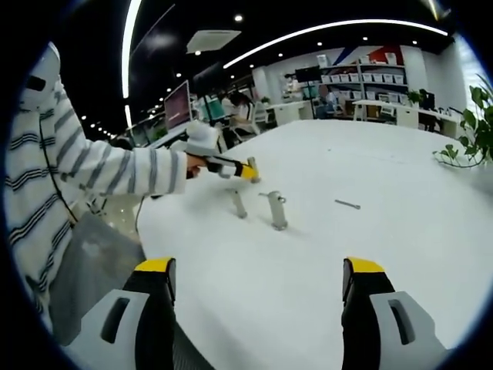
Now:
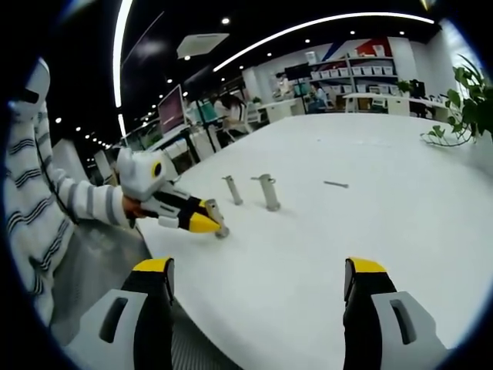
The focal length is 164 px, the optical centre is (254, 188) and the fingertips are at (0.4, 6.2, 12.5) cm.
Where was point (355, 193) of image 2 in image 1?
[365, 213]
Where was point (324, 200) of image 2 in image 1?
[334, 219]
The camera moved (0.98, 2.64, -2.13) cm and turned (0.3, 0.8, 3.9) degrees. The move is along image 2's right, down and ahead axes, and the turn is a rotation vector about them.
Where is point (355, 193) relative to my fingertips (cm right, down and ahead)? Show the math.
In image 1: (365, 213)
Lens distortion: too large to triangulate
Depth by eye ≈ 25.2 cm
Right of the camera ≈ 18.0 cm
Down from the camera ≈ 1.0 cm
Offset = (right, down, depth) − fingertips = (18.0, 1.0, 25.2) − (0.4, 6.2, 12.5) = (17.6, -5.2, 12.7) cm
Between the fingers? no
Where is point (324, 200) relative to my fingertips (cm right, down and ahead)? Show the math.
In image 1: (334, 219)
Lens distortion: too large to triangulate
Depth by eye ≈ 26.6 cm
Right of the camera ≈ 12.2 cm
Down from the camera ≈ 2.1 cm
Offset = (right, down, depth) − fingertips = (12.2, 2.1, 26.6) − (0.4, 6.2, 12.5) = (11.8, -4.1, 14.1) cm
Between the fingers? no
